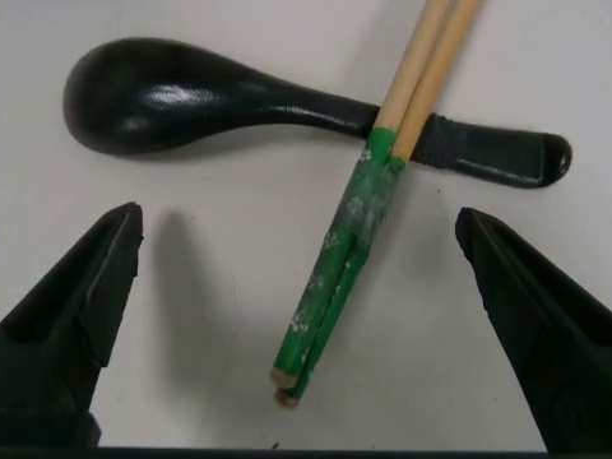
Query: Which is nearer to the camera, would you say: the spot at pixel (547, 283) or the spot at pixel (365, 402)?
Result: the spot at pixel (547, 283)
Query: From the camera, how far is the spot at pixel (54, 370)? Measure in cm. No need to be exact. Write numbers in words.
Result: seven centimetres
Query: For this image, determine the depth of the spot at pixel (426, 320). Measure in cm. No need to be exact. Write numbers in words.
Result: sixteen centimetres
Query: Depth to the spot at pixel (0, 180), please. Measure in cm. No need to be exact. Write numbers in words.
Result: fifteen centimetres
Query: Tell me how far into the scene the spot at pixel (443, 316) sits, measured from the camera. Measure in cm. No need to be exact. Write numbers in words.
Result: seventeen centimetres
